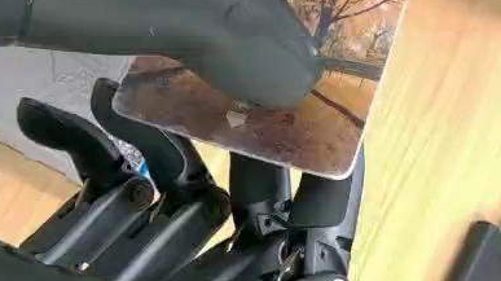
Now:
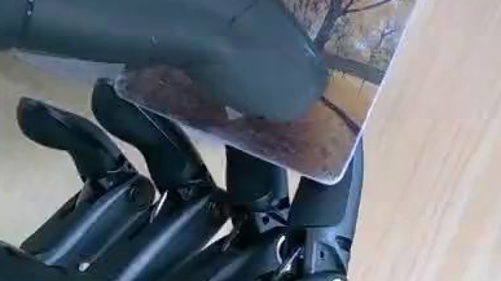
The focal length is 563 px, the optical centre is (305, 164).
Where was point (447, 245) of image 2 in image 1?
out of view
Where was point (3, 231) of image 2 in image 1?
out of view
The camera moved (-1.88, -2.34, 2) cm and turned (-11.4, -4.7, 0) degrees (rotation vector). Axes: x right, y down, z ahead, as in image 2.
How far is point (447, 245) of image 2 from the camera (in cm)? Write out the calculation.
In image 1: out of view, so can't triangulate
Estimated depth ≈ 31.0 cm
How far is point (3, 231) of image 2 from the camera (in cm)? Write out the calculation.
In image 1: out of view, so can't triangulate
Estimated depth ≈ 21.2 cm
